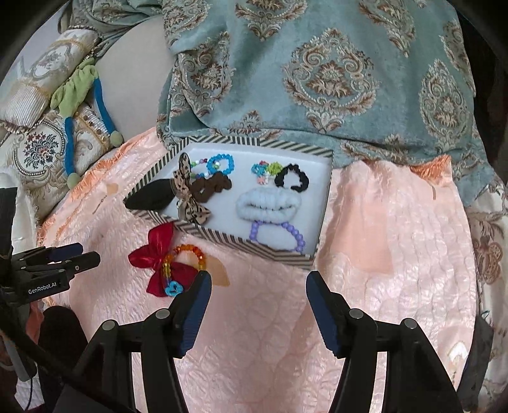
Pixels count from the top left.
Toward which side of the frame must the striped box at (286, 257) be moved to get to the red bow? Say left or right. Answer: left
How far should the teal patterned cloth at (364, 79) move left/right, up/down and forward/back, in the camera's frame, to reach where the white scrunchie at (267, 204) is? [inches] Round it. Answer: 8 inches left, 11 inches down and 1 inch back
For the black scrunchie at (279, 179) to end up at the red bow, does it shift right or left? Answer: left
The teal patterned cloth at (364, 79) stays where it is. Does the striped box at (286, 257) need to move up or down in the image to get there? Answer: up
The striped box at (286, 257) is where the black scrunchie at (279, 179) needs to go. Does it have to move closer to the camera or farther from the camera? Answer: closer
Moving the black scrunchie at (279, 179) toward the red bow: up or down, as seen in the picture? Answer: down
